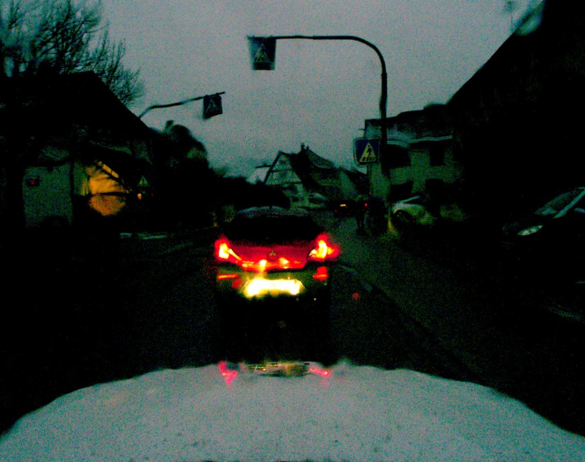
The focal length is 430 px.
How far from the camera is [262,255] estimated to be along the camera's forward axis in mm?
5637

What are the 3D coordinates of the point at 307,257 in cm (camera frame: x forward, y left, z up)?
(573, -19, -34)

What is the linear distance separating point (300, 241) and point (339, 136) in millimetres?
7420

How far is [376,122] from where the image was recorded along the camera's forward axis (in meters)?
40.2

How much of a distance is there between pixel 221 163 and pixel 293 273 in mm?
26338

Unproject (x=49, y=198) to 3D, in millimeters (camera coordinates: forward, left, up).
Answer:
(23660, 13775, 1801)

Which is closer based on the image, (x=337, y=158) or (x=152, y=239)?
(x=337, y=158)

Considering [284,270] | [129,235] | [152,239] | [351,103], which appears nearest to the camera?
[284,270]

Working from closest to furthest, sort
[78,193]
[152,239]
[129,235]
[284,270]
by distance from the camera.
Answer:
[284,270] → [152,239] → [129,235] → [78,193]

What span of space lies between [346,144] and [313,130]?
3.41 feet

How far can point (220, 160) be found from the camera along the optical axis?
30724 mm

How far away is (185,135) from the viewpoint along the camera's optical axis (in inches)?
2205

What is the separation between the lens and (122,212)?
24402mm

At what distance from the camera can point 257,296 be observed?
5595 millimetres

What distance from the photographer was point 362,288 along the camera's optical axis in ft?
24.8

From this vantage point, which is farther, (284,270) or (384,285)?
(384,285)

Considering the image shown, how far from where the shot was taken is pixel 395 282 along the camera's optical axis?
25.3 ft

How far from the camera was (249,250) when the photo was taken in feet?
18.6

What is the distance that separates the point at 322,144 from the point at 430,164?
2588 cm

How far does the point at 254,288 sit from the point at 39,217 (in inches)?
899

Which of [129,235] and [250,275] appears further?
[129,235]

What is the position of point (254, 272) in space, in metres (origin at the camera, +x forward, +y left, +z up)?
(5.60, 0.50, -0.52)

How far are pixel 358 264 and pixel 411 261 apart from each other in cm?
121
